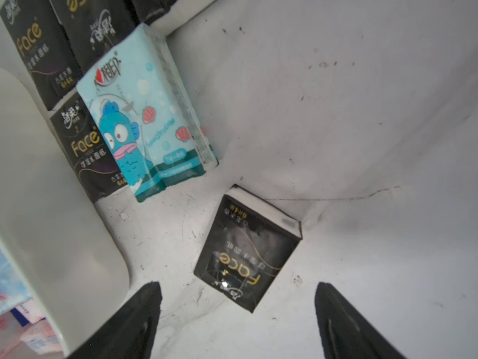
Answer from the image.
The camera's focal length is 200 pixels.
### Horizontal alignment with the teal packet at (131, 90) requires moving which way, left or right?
left

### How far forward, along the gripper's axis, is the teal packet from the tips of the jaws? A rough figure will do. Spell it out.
five centimetres

